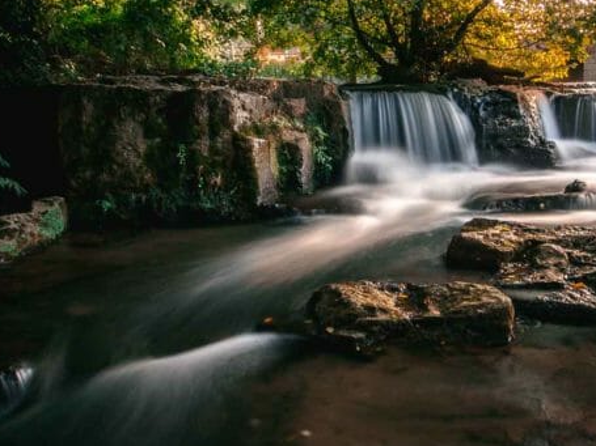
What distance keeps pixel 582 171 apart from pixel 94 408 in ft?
29.8

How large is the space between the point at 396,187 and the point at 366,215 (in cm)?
179

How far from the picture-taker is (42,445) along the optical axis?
298 cm

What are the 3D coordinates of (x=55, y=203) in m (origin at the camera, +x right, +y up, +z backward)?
(-2.67, 0.25, -6.88)

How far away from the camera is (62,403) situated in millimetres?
3373

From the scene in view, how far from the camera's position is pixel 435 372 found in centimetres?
286

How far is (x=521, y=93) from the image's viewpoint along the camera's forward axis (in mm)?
10391

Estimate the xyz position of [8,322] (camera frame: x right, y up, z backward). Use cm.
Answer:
(-200, -71, -440)

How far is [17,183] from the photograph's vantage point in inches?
270

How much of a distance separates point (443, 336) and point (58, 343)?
2663 millimetres

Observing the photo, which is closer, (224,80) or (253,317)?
(253,317)

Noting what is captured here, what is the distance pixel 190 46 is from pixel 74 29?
225cm

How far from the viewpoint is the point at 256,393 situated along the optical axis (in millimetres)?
3044

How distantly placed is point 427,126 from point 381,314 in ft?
24.7

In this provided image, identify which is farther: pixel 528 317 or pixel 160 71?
pixel 160 71

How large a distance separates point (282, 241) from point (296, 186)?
87.9 inches

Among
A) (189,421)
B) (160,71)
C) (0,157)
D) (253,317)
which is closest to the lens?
(189,421)

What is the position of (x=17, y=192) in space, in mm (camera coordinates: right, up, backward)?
(-3211, 385, -7218)

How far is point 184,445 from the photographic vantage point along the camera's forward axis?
8.98ft

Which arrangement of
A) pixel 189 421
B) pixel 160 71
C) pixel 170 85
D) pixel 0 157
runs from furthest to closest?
pixel 160 71, pixel 170 85, pixel 0 157, pixel 189 421

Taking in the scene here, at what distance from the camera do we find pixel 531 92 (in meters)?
10.9

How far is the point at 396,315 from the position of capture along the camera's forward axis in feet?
11.0

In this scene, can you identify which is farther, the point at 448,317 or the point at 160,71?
the point at 160,71
